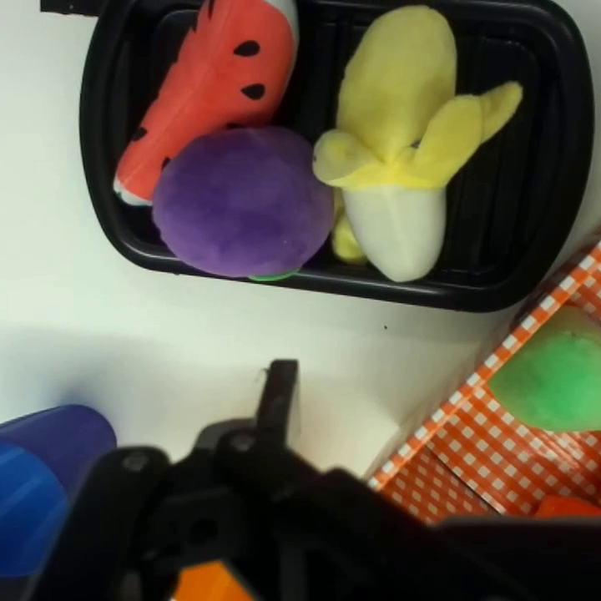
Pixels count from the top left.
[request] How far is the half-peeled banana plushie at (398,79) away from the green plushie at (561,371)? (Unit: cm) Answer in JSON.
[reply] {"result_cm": 15.3}
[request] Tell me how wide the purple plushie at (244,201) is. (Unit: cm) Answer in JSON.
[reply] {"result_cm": 8.2}
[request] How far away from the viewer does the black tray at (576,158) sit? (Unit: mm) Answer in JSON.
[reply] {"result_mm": 295}
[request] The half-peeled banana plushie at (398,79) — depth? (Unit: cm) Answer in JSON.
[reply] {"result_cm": 27.1}
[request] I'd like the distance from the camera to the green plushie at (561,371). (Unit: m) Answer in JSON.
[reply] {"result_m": 0.287}
